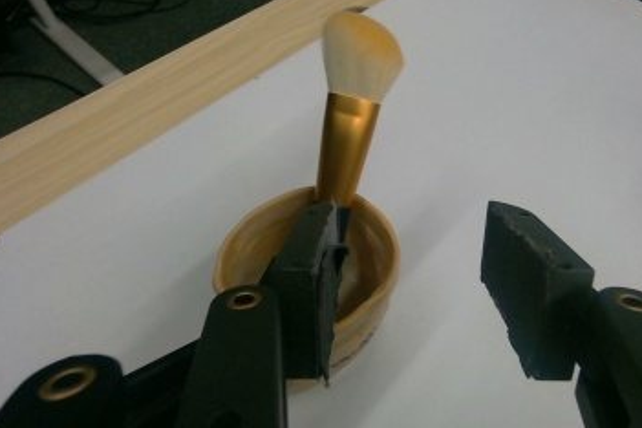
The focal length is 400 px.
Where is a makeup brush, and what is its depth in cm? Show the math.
Pixel: (361, 48)
Edge pixels: (355, 193), (364, 16)
Span in the image = sqrt((364 - 355)**2 + (193 - 16)**2) = 177 px
Actual span ~ 7.5 cm
Depth = focal length * actual span / span in the image = 400 * 7.5 / 177 = 16.9 cm
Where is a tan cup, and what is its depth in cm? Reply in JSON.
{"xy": [253, 242], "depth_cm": 17.9}
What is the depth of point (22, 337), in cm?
20.7
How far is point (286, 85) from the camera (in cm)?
32.5
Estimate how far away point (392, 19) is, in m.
0.39
